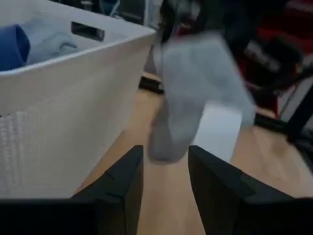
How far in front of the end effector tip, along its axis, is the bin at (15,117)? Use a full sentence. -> The approach-axis offset between the TCP and the bin at (15,117) is 2.4 cm.
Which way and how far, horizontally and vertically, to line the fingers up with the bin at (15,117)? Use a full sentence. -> Aiming the tool tip at the bin at (15,117) without moving forward requires 9.1 cm to the left and 1.3 cm up.
